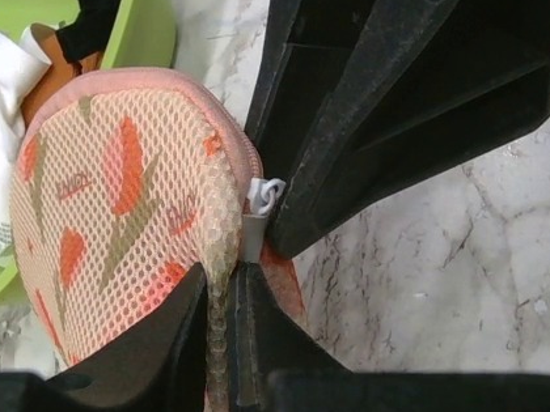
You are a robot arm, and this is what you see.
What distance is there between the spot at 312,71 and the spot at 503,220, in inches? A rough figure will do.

Around 7 inches.

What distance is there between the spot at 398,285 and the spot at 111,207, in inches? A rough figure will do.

Around 7 inches.

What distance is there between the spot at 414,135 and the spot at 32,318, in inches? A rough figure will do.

Around 13 inches.

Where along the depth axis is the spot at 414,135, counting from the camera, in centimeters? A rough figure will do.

Around 15 centimeters.

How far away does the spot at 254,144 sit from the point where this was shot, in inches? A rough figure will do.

Around 6 inches.

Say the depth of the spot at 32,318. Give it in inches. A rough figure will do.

Around 15 inches.

